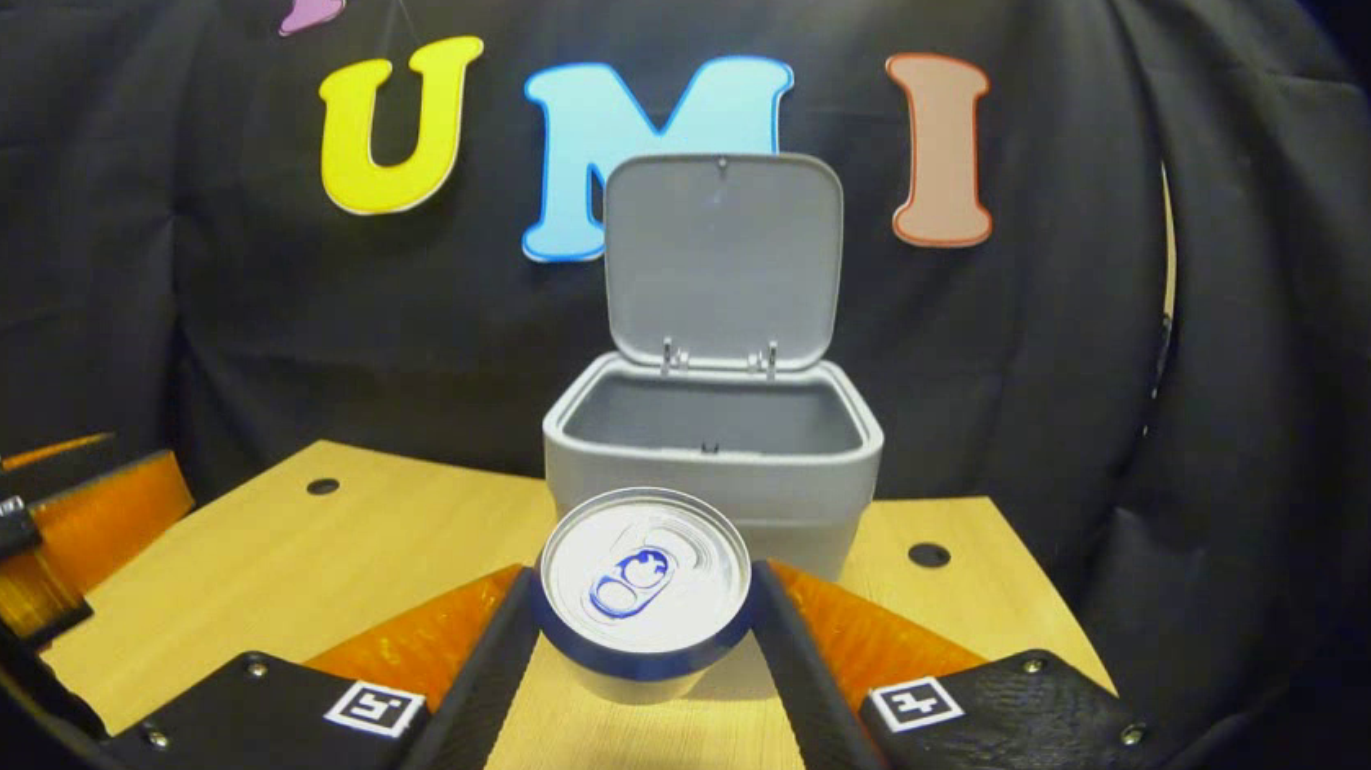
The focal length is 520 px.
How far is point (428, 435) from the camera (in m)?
0.762
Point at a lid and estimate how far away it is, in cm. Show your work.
Pixel: (719, 224)
Opposite edges: (607, 261), (839, 261)
Size in pixels = 839 - 607 = 232 px
Physical size ≈ 18.9 cm
Depth = focal length × physical size / size in pixels = 520 × 18.9 / 232 = 42.4 cm
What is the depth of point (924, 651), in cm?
8.2
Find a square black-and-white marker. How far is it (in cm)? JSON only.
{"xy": [915, 703], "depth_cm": 5.9}
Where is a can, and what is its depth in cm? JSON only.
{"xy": [646, 559], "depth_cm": 13.7}
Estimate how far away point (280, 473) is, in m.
0.605
